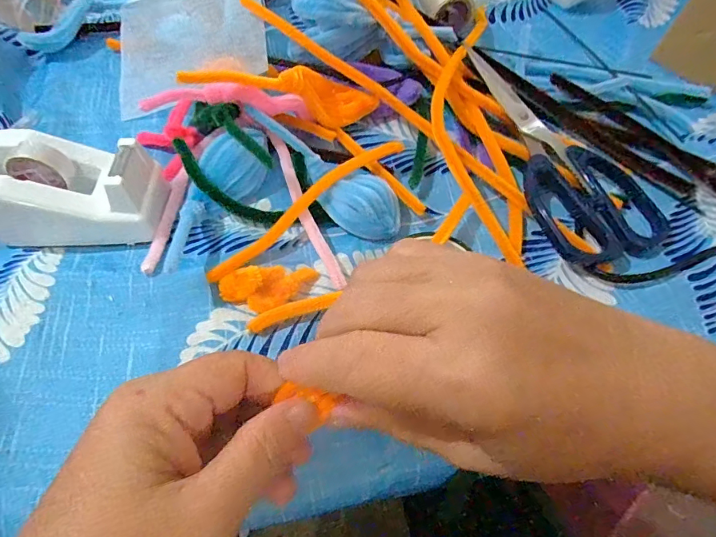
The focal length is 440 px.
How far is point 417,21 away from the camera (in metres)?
0.33

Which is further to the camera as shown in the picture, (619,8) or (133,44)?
(619,8)

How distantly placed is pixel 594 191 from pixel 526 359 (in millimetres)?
191

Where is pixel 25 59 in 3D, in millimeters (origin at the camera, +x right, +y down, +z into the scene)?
(-267, -168, 330)

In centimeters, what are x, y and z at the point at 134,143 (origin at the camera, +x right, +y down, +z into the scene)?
(-12.4, -7.0, 23.4)

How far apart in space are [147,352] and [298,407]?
0.342 ft

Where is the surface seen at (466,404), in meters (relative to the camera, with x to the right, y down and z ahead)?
(0.028, 0.036, 0.121)

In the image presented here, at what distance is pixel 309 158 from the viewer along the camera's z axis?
0.896 feet

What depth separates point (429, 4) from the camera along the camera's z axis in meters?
0.36

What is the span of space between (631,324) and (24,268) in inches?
11.35

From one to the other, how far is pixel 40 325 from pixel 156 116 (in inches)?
6.56

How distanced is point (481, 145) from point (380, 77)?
89 mm

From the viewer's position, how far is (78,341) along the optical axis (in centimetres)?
21.4

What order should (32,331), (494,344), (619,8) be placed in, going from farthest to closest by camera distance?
(619,8) > (32,331) > (494,344)

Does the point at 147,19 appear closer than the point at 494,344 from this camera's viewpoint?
No

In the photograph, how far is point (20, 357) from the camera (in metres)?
0.21

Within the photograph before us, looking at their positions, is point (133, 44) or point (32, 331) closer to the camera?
point (32, 331)

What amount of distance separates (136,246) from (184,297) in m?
0.05

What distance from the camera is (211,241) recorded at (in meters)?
0.25

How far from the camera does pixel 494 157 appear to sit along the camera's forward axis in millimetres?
292

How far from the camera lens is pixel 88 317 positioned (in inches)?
8.71

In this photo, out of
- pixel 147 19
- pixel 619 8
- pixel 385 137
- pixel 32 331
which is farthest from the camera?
pixel 619 8

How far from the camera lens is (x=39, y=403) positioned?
0.20 m
